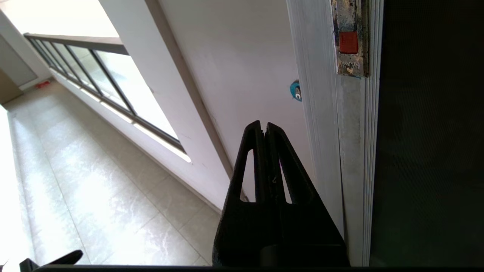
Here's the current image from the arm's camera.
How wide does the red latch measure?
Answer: 1.3 centimetres.
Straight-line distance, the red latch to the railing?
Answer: 207.4 centimetres.
